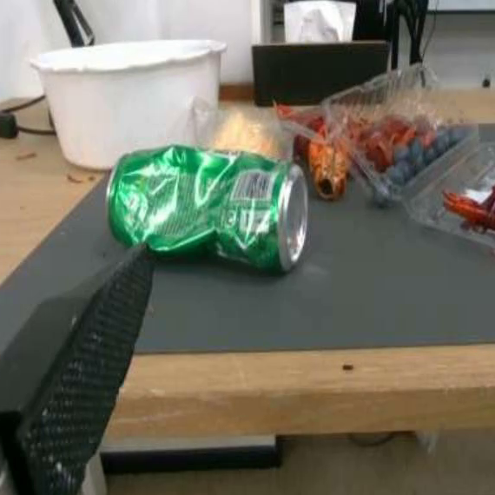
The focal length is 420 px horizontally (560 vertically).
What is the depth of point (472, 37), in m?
2.648
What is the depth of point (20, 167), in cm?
49.8
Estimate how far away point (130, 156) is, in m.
0.318
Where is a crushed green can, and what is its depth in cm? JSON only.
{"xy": [208, 206], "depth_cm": 29.9}
